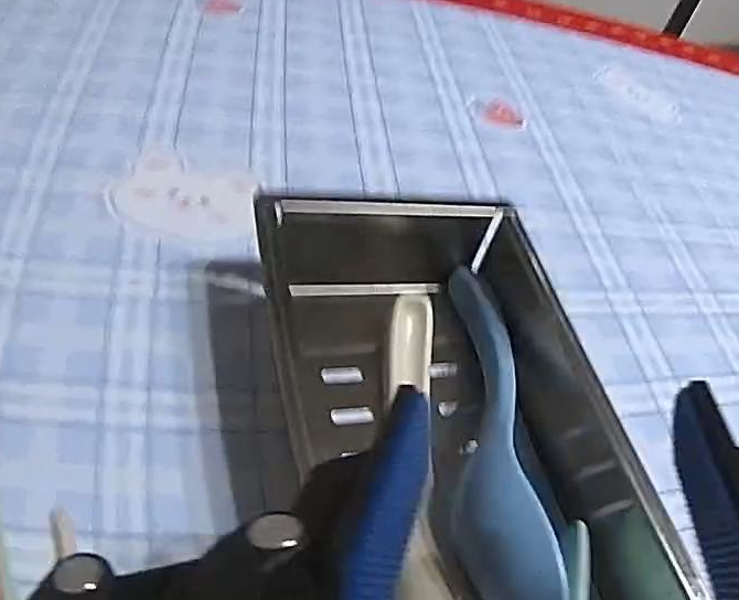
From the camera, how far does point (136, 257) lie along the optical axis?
0.798ft

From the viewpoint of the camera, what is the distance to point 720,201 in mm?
366

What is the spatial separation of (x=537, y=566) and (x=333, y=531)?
3.48 inches

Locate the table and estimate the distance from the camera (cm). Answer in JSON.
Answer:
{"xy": [663, 146], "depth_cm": 39.2}

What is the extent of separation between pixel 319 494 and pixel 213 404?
0.417 ft

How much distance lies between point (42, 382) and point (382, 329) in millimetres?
122

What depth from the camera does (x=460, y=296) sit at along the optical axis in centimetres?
25.1

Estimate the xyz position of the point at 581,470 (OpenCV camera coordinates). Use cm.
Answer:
(6.3, 5.4, 19.8)

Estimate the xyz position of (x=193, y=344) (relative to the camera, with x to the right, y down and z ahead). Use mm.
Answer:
(-60, 16, 226)

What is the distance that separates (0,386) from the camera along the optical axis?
0.643 ft

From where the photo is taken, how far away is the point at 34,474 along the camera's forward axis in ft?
0.595

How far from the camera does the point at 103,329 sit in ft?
0.722

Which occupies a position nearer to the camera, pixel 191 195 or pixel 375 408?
pixel 375 408

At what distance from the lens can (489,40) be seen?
0.427 m

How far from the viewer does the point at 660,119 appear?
0.418 meters

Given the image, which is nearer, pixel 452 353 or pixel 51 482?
pixel 51 482

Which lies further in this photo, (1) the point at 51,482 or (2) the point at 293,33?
(2) the point at 293,33

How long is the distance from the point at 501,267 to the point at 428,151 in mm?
104
